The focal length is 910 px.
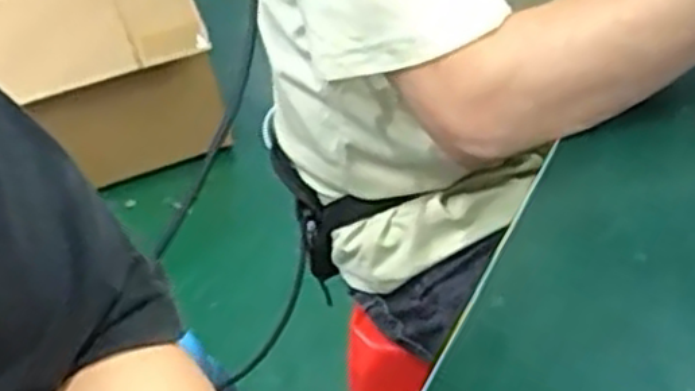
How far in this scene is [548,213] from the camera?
521 mm

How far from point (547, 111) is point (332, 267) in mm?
388

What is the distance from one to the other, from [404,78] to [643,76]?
146mm

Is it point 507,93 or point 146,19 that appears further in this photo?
point 146,19

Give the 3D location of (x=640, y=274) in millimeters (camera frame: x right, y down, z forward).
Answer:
(154, 41, 463)

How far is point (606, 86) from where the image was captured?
0.539m

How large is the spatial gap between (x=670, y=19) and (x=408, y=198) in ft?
0.990

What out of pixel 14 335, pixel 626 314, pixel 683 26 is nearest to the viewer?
pixel 14 335

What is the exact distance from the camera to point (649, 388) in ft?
1.284

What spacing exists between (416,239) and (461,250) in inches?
1.80

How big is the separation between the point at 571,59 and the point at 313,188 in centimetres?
34.8

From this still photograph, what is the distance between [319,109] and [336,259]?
16.2 cm

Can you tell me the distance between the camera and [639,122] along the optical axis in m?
0.576

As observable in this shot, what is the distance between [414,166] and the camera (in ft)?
2.467

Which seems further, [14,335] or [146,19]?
[146,19]

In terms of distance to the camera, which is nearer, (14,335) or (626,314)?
(14,335)

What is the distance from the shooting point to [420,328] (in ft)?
2.584

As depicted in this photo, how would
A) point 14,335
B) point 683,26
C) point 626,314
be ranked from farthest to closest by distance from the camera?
point 683,26 → point 626,314 → point 14,335

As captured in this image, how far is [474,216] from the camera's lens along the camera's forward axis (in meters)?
0.755

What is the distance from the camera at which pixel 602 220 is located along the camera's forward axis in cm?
50.7

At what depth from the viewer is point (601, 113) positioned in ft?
1.814

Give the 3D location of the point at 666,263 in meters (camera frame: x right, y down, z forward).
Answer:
(0.169, 0.036, 0.466)

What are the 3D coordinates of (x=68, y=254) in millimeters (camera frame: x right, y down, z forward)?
(-104, 23, 354)
